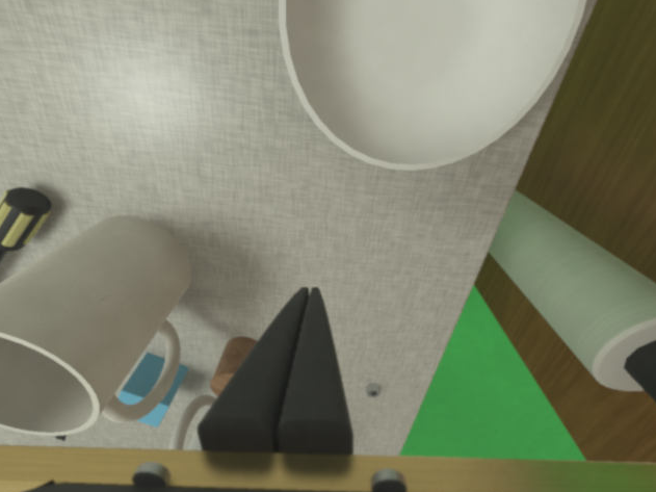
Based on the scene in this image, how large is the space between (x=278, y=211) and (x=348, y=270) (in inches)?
2.77

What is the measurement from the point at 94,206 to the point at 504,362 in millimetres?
1826

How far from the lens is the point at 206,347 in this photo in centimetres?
28.0

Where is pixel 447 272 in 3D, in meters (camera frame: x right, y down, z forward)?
(0.091, 0.020, 0.231)

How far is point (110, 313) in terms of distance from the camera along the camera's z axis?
158 millimetres

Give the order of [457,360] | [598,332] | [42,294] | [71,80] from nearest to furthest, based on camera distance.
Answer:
[42,294]
[71,80]
[598,332]
[457,360]

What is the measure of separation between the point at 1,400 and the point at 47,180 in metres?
0.13

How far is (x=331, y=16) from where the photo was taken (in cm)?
14.8

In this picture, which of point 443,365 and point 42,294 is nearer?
point 42,294

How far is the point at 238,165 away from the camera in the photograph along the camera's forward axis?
7.67 inches

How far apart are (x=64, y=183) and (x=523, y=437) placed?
251.2 cm

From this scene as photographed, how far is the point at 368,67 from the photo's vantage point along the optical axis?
162 mm

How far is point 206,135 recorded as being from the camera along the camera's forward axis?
18.6cm

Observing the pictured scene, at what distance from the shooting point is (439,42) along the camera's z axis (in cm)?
15.6

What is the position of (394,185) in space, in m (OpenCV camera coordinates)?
(0.044, -0.039, 0.198)

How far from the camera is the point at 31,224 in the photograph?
0.660 feet

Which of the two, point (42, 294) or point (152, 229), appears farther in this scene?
point (152, 229)
